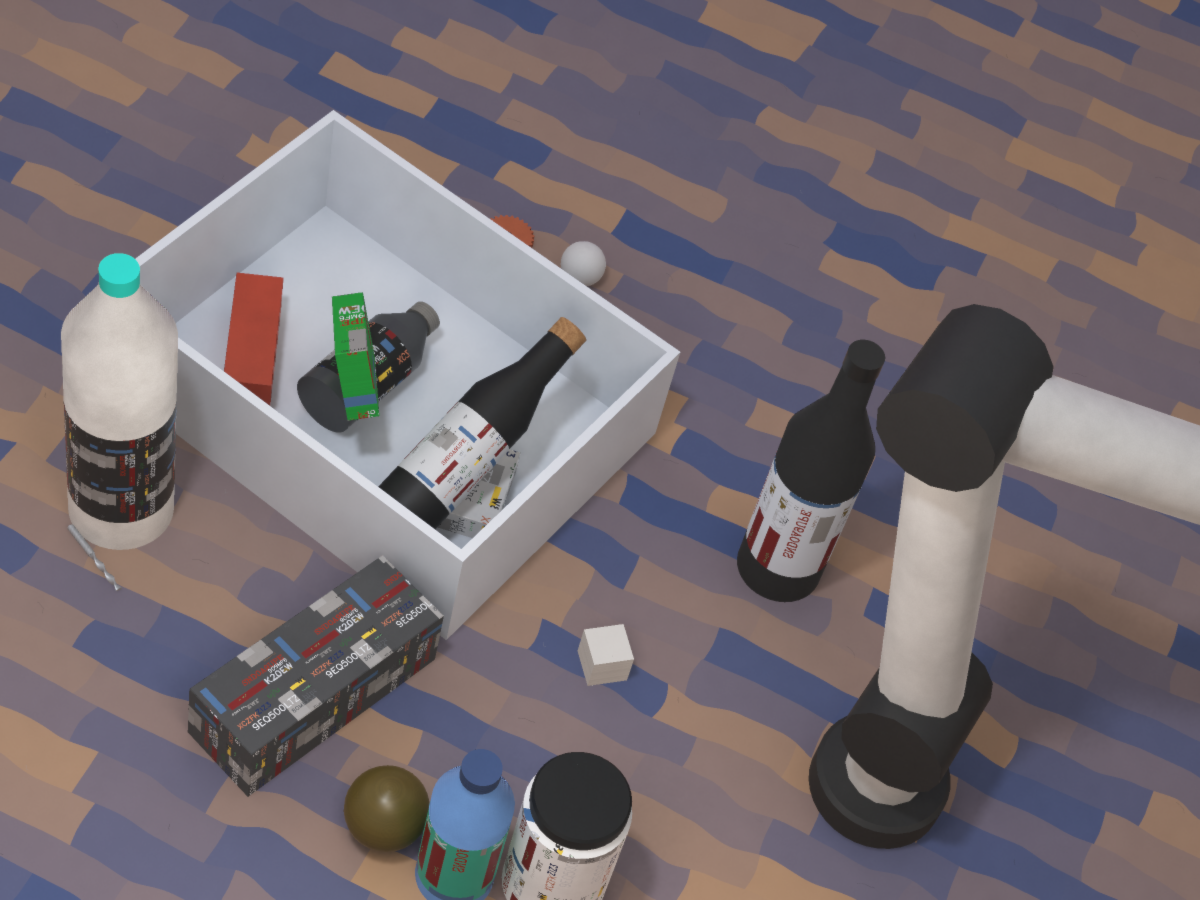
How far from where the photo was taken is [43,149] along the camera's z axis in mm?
2139

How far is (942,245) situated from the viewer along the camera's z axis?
225.9cm

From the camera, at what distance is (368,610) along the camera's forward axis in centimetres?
181.4

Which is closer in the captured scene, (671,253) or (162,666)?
(162,666)

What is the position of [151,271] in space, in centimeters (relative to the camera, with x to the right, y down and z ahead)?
(-38.6, -15.4, 194.3)

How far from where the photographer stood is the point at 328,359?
6.478 ft

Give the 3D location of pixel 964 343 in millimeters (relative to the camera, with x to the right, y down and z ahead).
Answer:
(240, -70, 1488)

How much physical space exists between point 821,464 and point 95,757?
0.62 metres

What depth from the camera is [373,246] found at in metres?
2.13

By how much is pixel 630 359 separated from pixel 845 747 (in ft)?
1.30

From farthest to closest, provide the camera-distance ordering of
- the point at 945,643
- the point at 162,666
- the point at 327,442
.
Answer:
1. the point at 327,442
2. the point at 162,666
3. the point at 945,643

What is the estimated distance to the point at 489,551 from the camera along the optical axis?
1842 millimetres

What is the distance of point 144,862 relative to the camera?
1.73 m

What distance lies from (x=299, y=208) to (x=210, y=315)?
0.457 feet

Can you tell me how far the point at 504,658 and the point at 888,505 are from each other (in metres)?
0.40

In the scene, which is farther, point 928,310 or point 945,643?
point 928,310

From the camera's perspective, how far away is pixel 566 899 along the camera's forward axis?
170.5 centimetres

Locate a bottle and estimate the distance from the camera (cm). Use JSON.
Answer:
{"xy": [391, 364], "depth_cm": 198.8}
